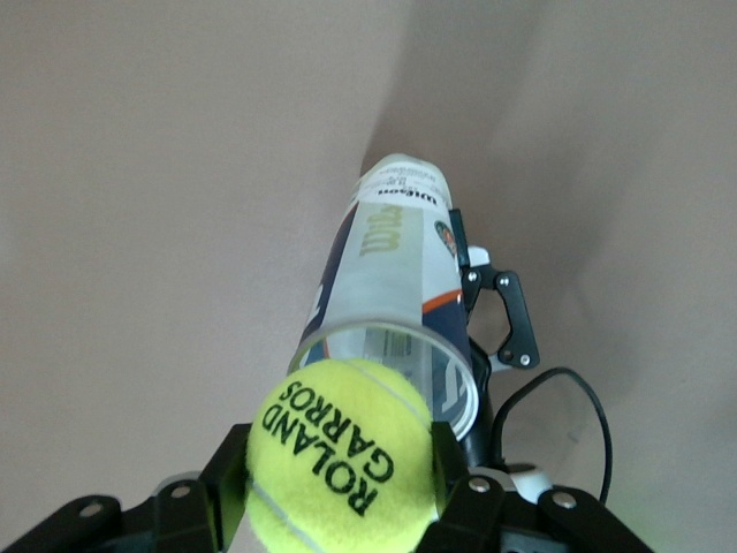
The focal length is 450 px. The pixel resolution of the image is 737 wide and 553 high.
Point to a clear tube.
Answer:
(393,287)

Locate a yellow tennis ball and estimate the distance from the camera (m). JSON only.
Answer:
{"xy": [341, 455], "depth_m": 0.122}

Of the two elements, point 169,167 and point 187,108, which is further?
point 169,167

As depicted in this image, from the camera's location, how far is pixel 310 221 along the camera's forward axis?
36.5 centimetres

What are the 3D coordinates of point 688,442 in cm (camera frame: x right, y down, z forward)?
(33.3, 17.3, 46.3)

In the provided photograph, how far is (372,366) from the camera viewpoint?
0.474 ft

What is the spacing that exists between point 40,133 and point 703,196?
1.676ft

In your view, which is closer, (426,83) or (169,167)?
(426,83)

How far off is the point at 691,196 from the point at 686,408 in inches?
9.02

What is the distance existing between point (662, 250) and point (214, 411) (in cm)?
45.5

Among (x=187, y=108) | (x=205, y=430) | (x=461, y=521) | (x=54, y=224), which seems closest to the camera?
(x=461, y=521)

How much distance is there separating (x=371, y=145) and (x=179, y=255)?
0.193 metres

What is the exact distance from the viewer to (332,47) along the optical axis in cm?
30.1

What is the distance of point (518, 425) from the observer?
470mm

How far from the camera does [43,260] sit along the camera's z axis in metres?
0.396

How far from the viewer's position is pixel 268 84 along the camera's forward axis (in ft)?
1.034

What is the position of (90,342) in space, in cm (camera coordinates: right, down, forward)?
(-28.0, 6.4, 44.1)

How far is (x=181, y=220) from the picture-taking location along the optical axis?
0.371 meters

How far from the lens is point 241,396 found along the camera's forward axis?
0.466 metres
